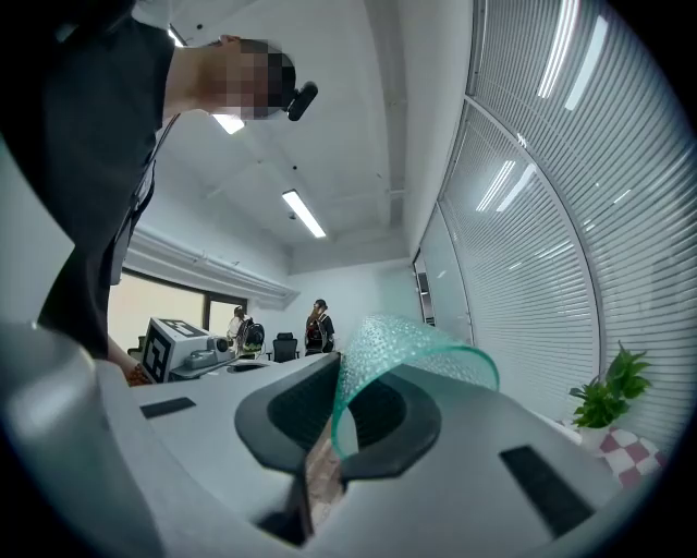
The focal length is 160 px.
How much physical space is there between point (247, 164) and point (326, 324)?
106.03 inches

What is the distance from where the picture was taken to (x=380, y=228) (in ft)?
13.376

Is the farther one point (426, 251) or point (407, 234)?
point (407, 234)

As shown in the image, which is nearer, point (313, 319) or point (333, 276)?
point (313, 319)

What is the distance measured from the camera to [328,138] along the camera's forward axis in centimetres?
185.3

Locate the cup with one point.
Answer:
(415,342)

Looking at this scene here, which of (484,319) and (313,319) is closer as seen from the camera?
(484,319)

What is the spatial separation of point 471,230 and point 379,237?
9.774 feet

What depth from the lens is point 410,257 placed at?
366.9 cm

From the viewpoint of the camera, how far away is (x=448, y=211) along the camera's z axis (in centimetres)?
145.0

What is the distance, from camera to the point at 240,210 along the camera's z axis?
283.6cm

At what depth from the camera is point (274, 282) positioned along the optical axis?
3.148m

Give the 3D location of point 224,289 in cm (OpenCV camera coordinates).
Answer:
(-221.7, 25.1, 260.9)

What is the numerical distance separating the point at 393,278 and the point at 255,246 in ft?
10.224

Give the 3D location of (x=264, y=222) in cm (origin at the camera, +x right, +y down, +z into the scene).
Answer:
(-181.9, -116.9, 333.8)

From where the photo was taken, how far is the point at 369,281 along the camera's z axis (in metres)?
3.741

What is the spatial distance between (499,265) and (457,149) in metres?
0.938

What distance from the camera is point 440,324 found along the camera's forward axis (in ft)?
6.833
